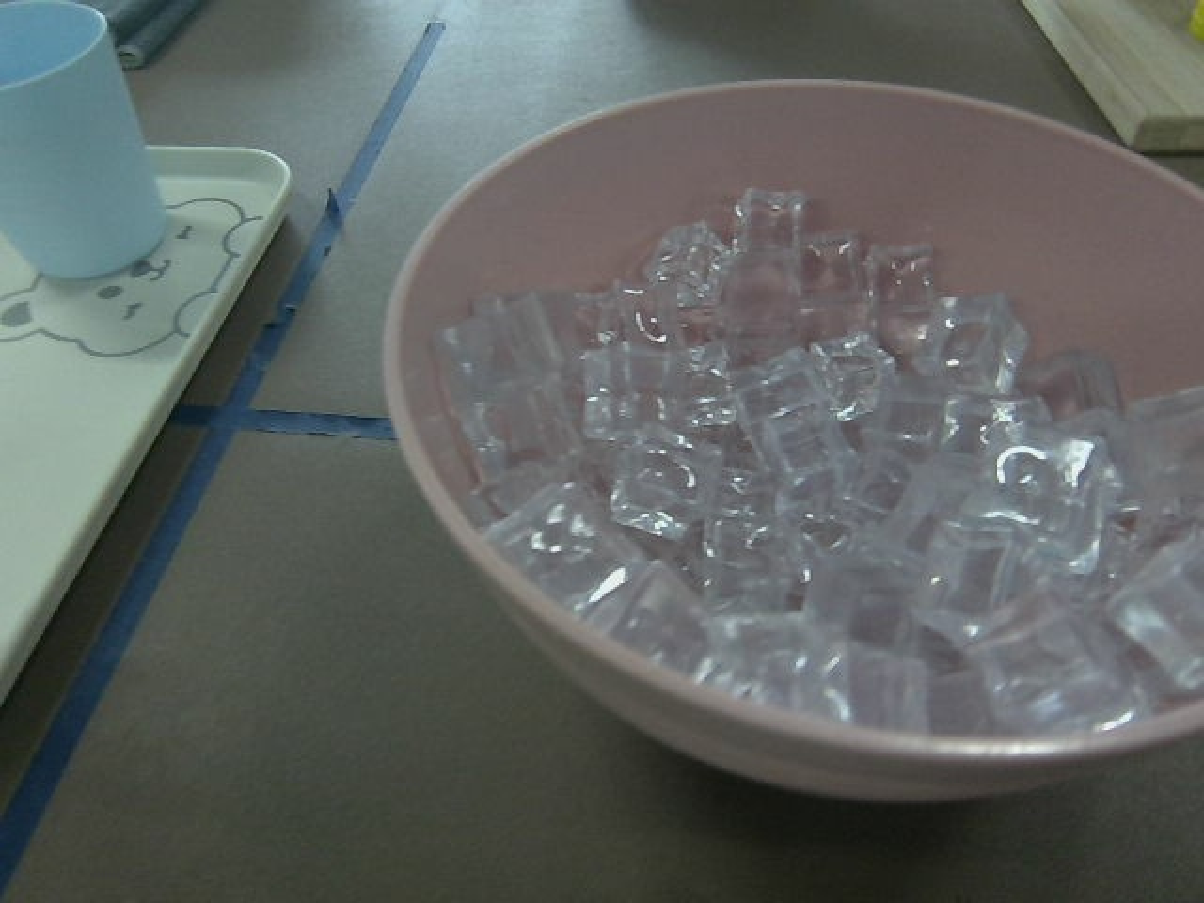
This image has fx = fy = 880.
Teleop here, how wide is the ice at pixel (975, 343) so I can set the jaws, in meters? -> 0.025 m.
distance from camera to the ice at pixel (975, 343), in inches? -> 9.4 in.
